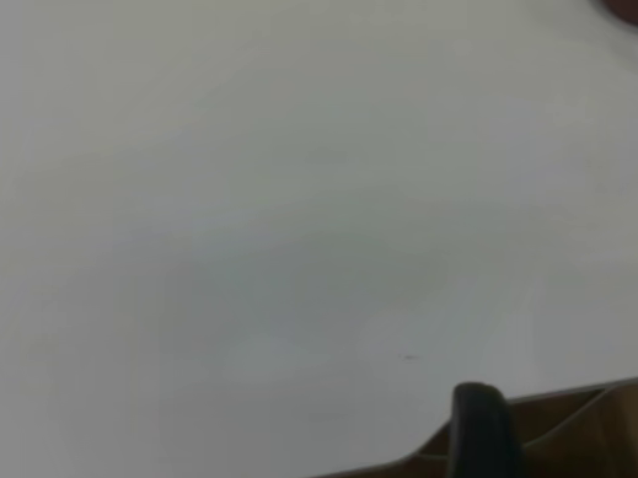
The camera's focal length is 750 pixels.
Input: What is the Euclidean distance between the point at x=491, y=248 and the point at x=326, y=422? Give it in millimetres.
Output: about 160 mm
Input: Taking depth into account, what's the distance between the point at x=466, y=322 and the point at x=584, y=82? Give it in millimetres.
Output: about 206 mm
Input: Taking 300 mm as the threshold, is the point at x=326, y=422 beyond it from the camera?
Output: yes
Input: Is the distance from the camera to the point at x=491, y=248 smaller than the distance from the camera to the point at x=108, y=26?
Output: yes
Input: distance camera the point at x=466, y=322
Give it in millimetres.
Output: about 486 mm
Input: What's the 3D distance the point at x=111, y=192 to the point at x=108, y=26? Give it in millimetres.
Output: about 142 mm
